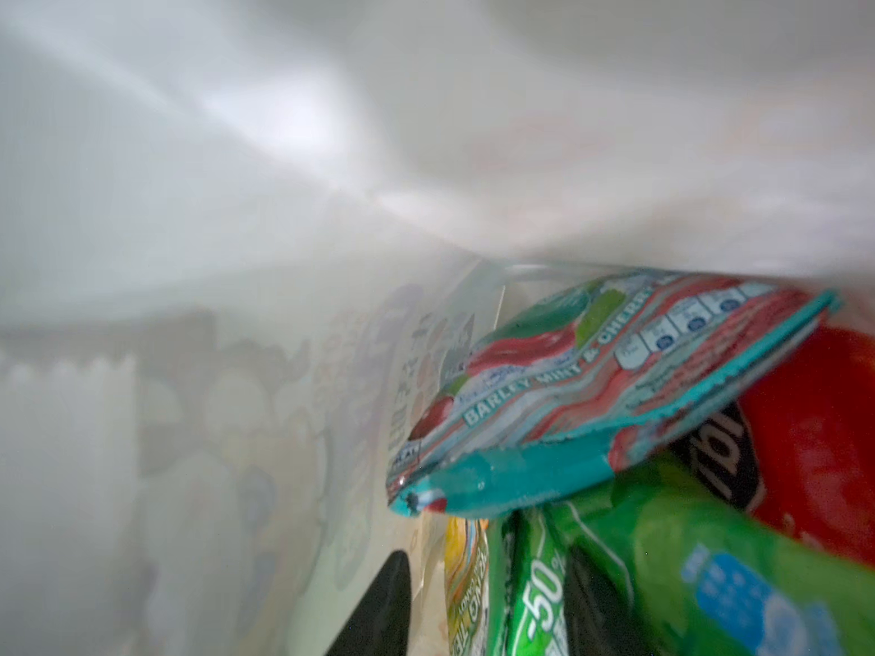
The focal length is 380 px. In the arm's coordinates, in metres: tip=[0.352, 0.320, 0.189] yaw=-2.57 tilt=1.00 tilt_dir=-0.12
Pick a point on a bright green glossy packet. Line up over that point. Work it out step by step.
Bright green glossy packet: pixel (743, 601)
Spot straight below the gripper: (477, 569)
Gap right in the image ≈ 0.052 m
Gap up in the image ≈ 0.006 m (measured parallel to the ground, though from here the point appears below the landing spot)
Image right, in the arm's axes = (cos(yaw), sin(yaw)) = (cos(-2.57), sin(-2.57)) = (-0.841, -0.541)
Image up, in the arm's axes = (-sin(yaw), cos(yaw)) = (0.541, -0.841)
Move = gap right × image right + gap up × image up = 0.052 × (-0.841, -0.541) + 0.006 × (0.541, -0.841) = (-0.040, -0.033) m
Target = tip + move = (0.352, 0.320) + (-0.040, -0.033) = (0.312, 0.287) m
Distance to move = √((-0.040)² + (-0.033)²) = 0.052 m
Lined up already (within 0.02 m)? 0.052 ≥ 0.02, so no
